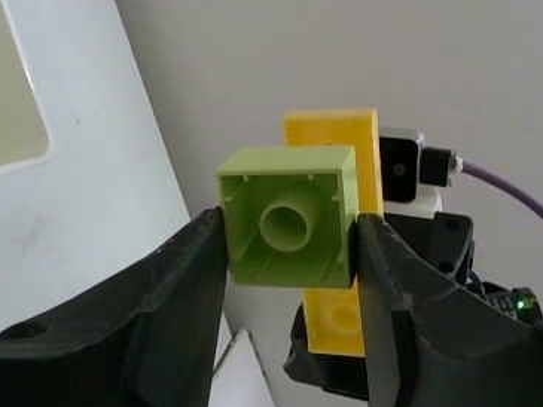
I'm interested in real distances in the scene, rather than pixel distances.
How far is pixel 369,45 to pixel 255,309?
Answer:
0.380 m
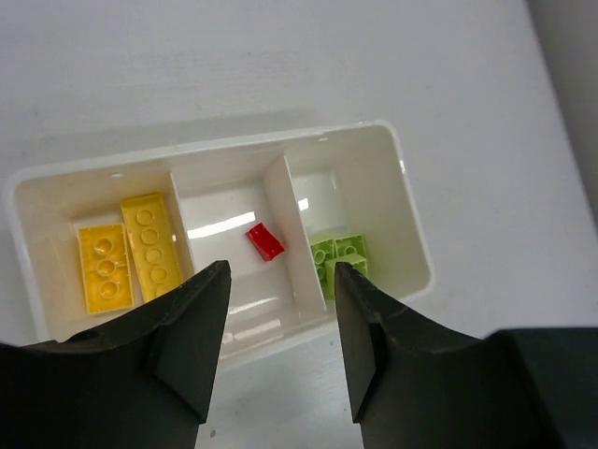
How far is pixel 221,235 to pixel 482,140?
Answer:
0.347 m
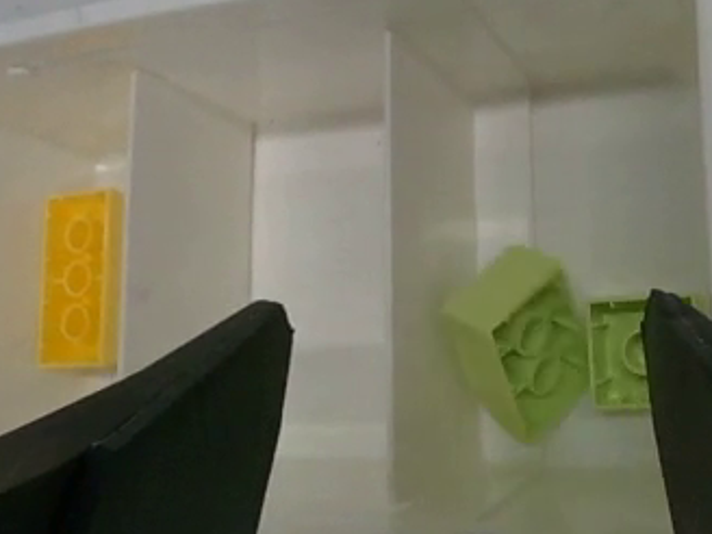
How far is pixel 218,90 to pixel 561,68?
Answer:
0.112 m
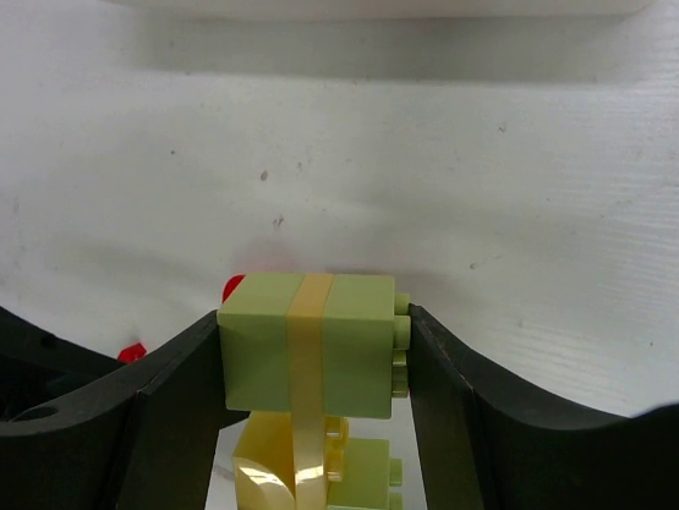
How far is pixel 450,493 to pixel 352,107?
Answer:
0.191 m
